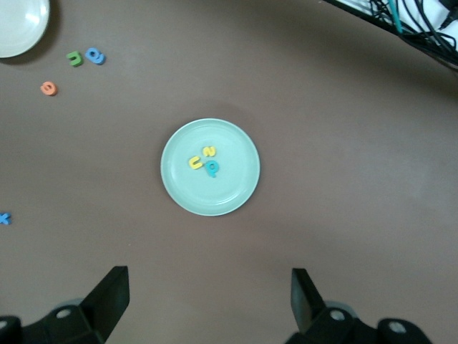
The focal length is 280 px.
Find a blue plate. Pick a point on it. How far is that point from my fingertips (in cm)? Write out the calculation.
Where the fingertips would meet: at (212, 274), depth ≈ 16.4 cm
Blue plate: at (210, 166), depth ≈ 58.0 cm
Forward = object depth − fingertip depth = 58.0 − 16.4 = 41.6 cm
Right of the fingertips ≈ -3.1 cm
Down from the fingertips ≈ -7.3 cm
Straight-line distance = √(forward² + right² + down²) = √(41.6² + (-3.1)² + (-7.3)²) = 42.3 cm
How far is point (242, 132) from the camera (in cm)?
55.2
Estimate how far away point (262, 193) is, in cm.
59.7
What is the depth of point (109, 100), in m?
0.565
